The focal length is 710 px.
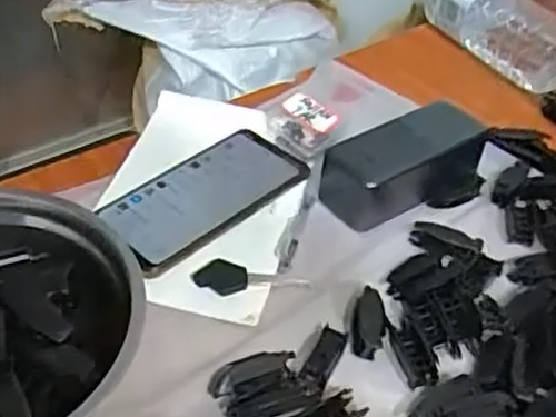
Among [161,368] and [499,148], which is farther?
[499,148]

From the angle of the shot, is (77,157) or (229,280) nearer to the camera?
(229,280)

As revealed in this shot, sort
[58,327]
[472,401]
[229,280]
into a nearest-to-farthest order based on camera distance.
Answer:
[58,327] → [472,401] → [229,280]

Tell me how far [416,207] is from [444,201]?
0.076ft

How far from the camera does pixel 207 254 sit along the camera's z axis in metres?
0.497

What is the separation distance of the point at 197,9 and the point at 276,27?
5.22 inches

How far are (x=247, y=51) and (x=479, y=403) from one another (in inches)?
33.50

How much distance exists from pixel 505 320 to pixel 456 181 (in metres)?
0.128

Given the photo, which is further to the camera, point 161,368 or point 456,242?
point 456,242

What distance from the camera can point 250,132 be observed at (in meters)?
0.593

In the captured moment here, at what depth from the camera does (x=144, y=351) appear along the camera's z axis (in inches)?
17.43

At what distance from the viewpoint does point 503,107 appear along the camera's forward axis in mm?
667

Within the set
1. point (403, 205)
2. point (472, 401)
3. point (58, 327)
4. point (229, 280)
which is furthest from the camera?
point (403, 205)

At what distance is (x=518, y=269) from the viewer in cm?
50.8

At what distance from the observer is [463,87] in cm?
67.3

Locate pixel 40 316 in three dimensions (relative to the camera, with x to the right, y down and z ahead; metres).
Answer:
(-0.133, 0.061, 0.390)

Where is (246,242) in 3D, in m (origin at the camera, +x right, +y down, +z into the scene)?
(-0.023, 0.025, 0.507)

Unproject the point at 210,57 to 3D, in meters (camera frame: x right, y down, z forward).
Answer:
(-0.111, -0.248, 1.158)

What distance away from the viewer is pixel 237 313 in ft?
1.535

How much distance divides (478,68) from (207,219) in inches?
12.37

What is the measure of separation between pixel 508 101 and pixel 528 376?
30.9 cm

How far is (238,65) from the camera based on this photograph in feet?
3.882

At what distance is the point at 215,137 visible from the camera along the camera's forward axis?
58.3 cm
